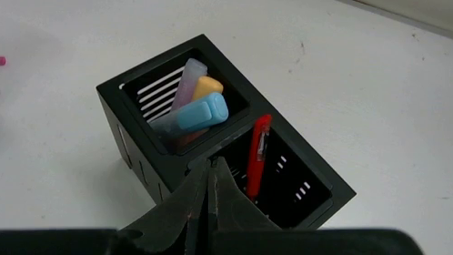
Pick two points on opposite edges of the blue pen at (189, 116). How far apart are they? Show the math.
Actual span: about 2.2 cm
Edges: (184, 105), (196, 131)
Span in pixels = sqrt((196 - 184)^2 + (131 - 105)^2) = 29 px
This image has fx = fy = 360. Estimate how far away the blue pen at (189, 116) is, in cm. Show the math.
Depth = focal length * actual span / span in pixels = 360 * 2.2 / 29 = 27.3 cm
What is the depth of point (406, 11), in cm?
57.2
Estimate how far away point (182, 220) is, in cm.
8.3
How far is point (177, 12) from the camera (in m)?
0.518
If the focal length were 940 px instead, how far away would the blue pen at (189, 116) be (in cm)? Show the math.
Depth = focal length * actual span / span in pixels = 940 * 2.2 / 29 = 71.3 cm
